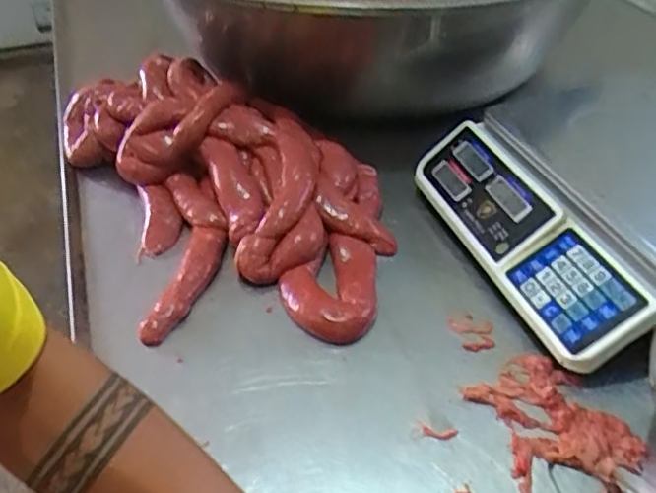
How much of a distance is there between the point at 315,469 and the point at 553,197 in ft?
1.148

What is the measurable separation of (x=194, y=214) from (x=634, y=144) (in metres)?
0.635

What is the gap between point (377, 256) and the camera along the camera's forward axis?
2.318ft

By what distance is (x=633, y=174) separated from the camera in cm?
97.4

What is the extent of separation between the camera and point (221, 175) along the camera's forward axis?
0.731 meters

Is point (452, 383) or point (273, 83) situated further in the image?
point (273, 83)

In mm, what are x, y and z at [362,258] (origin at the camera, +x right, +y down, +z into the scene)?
(38, 13, 687)

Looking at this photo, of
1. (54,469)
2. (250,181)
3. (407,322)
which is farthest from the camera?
(250,181)

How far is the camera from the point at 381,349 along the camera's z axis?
0.602 m

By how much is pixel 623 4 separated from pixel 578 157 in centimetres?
34.4

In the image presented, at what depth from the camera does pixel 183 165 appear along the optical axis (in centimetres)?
76.4

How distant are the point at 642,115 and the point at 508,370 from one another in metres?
0.481

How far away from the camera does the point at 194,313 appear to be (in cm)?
65.5

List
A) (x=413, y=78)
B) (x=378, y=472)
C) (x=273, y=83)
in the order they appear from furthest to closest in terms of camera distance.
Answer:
(x=273, y=83) → (x=413, y=78) → (x=378, y=472)

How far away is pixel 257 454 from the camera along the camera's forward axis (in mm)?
526

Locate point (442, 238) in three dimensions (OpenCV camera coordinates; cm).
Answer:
(12.8, -0.9, 71.4)

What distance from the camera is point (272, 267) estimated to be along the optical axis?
0.666 metres

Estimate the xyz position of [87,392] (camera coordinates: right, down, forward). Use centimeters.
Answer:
(-13.6, 8.3, 36.1)

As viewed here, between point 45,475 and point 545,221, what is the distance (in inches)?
19.40

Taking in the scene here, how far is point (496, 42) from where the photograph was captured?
70.0cm

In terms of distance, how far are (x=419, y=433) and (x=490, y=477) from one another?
65mm

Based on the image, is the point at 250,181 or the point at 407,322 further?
the point at 250,181

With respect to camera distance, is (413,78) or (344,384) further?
(413,78)
